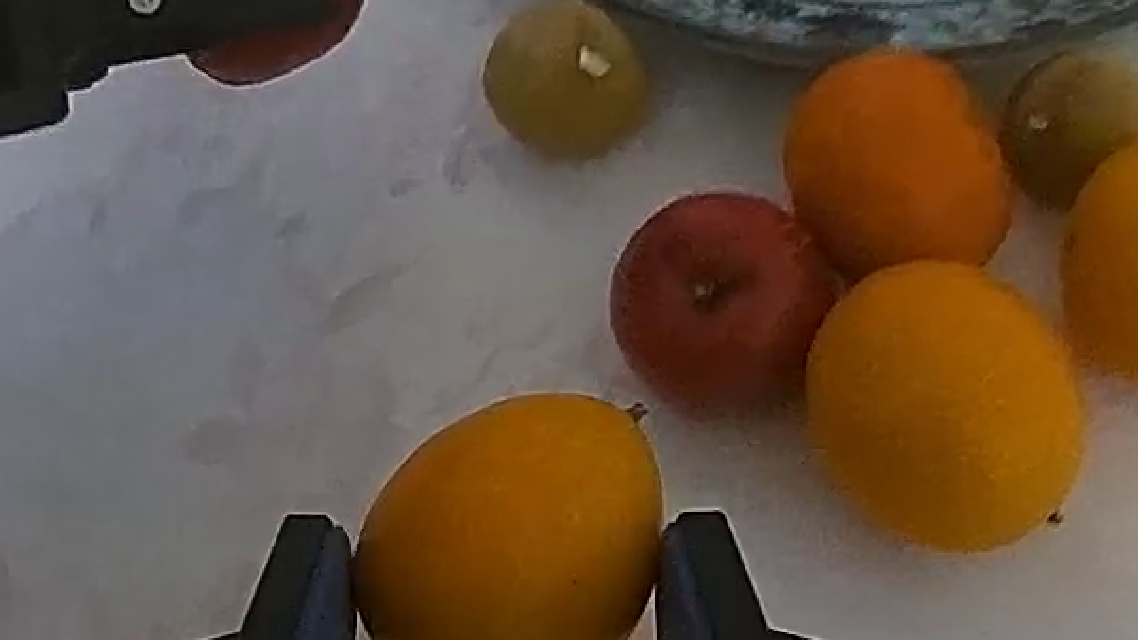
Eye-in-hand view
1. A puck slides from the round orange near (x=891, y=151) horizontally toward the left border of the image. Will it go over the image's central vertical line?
yes
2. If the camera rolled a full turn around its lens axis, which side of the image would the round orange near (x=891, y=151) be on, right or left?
right
